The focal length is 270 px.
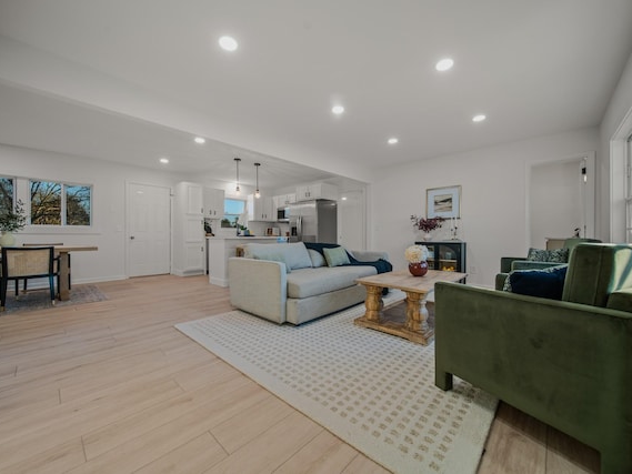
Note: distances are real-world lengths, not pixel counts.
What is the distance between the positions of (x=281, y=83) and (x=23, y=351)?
3.19 meters

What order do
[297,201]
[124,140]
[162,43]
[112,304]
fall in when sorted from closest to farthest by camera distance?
[162,43] < [112,304] < [124,140] < [297,201]

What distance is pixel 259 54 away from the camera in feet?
7.36

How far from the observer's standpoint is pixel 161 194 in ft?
20.1

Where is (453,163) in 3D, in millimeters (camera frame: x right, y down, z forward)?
(2543, -1357, 5021)

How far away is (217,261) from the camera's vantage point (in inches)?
199

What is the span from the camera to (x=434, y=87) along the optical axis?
9.03 feet

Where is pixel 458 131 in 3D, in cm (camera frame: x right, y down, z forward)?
(206, -153, 395)

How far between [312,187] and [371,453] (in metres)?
5.81

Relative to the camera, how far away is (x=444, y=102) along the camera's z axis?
309cm

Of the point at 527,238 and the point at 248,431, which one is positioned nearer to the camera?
the point at 248,431

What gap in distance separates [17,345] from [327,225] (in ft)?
17.7

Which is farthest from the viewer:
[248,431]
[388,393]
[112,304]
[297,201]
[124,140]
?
[297,201]

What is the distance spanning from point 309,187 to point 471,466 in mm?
5992

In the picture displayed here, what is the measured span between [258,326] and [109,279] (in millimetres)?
4453

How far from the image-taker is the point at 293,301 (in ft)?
8.67

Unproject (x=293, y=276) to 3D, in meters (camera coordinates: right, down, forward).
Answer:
(-0.24, 0.43, 2.91)

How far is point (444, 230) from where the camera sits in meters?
5.15

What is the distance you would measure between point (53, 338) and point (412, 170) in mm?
5834

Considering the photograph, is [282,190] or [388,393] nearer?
[388,393]

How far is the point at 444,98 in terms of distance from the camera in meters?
2.98

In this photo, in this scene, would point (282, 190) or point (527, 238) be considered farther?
point (282, 190)

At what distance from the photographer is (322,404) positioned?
147 centimetres
